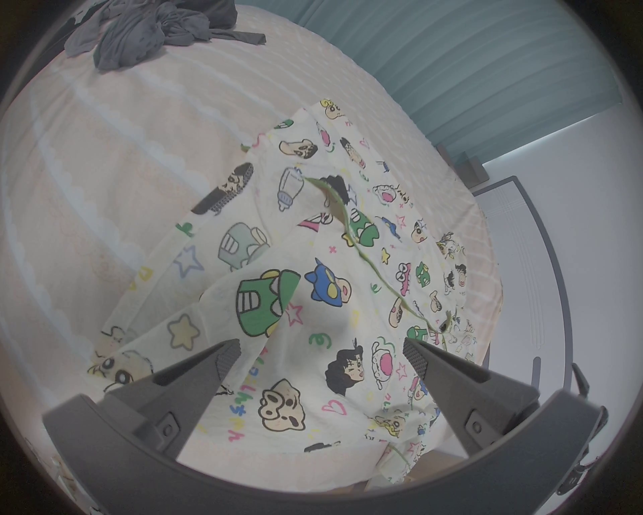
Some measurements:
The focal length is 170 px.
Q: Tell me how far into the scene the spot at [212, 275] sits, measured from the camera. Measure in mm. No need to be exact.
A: ~106 mm
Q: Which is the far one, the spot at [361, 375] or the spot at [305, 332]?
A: the spot at [361, 375]
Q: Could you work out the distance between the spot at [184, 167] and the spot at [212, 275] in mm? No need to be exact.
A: ~99 mm
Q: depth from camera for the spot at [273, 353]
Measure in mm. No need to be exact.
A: ~117 mm
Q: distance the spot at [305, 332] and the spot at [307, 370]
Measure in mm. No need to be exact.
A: ~32 mm
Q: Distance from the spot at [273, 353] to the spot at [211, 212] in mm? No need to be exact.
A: ~116 mm
